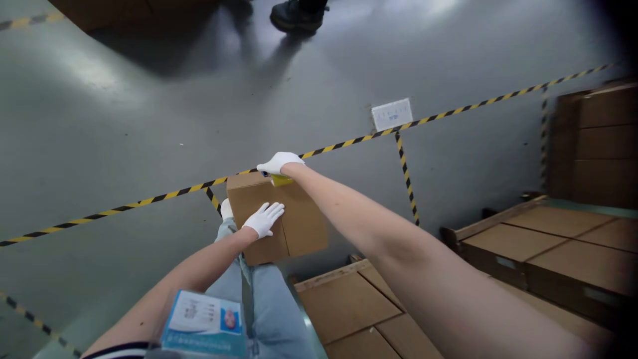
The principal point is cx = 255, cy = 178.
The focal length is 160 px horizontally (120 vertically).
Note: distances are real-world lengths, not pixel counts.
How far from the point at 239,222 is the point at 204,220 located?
21.40 inches

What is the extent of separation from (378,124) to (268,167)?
3.860 ft

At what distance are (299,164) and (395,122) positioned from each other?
1.310 meters

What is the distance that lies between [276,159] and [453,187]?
7.307ft

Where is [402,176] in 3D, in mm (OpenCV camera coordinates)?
(1207, -26, 1291)

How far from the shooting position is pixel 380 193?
1.253 metres

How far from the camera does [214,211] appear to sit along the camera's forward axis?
1.025 meters

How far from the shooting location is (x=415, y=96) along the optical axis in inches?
42.72

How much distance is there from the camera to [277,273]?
0.627 m

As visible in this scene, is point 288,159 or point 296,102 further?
point 296,102

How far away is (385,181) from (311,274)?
45.11 inches

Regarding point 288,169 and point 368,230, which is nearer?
point 368,230

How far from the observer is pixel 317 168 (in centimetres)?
110.4

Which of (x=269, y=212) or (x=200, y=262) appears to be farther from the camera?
(x=269, y=212)

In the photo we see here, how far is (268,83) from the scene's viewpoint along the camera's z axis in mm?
908

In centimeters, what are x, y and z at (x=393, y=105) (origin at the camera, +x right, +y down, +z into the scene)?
(94.9, -66.9, 107.8)

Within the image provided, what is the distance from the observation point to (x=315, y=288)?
4.115 feet

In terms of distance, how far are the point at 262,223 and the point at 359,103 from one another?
1.151 metres

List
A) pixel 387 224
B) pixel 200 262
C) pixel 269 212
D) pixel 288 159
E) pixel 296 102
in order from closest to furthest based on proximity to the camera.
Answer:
1. pixel 387 224
2. pixel 200 262
3. pixel 288 159
4. pixel 269 212
5. pixel 296 102

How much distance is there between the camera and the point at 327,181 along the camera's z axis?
299mm

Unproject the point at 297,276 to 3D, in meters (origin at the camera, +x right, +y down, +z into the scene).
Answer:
(0.343, 1.054, 1.276)

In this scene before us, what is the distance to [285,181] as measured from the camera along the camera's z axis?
44.1 centimetres

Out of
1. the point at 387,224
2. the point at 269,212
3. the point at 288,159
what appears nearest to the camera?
the point at 387,224
